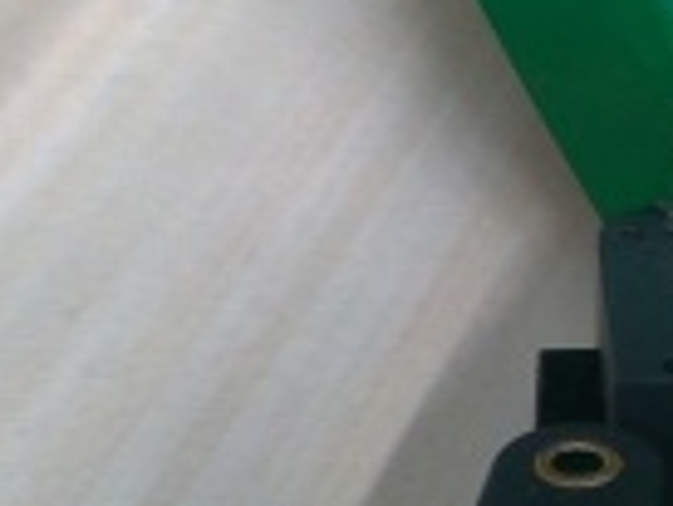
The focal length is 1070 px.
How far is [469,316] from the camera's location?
0.409ft

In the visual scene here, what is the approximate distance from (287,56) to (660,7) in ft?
0.191

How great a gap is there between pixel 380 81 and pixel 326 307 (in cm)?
3.0

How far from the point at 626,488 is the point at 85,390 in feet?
0.251

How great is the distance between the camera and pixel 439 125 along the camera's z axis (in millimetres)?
134

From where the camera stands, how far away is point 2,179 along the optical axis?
0.139m

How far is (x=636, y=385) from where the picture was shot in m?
0.073

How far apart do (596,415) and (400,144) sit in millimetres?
59

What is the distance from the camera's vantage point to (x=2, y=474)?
0.413 feet

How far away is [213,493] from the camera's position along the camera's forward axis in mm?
122

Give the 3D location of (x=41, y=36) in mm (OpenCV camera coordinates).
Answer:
(-35, -27, 146)

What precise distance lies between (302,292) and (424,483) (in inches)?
1.05

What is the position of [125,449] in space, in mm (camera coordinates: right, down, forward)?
(-22, 21, 125)

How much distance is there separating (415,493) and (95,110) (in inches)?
2.42

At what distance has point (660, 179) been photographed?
100 millimetres

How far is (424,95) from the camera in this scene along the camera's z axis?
13.6cm

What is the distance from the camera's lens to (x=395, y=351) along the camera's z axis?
0.408 ft

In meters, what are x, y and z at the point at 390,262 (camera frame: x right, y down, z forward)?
(0.007, 0.001, 0.128)
